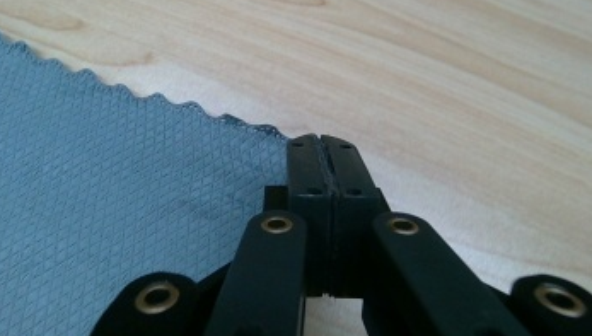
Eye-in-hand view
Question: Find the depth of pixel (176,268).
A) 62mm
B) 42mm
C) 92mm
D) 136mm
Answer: C

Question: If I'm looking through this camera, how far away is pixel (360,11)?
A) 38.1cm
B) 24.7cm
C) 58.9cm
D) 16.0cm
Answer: D

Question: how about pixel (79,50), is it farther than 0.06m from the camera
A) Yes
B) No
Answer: A

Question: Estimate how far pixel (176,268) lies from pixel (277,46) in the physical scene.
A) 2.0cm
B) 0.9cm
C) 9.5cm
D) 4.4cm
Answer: C

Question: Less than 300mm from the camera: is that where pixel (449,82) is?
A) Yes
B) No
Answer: A

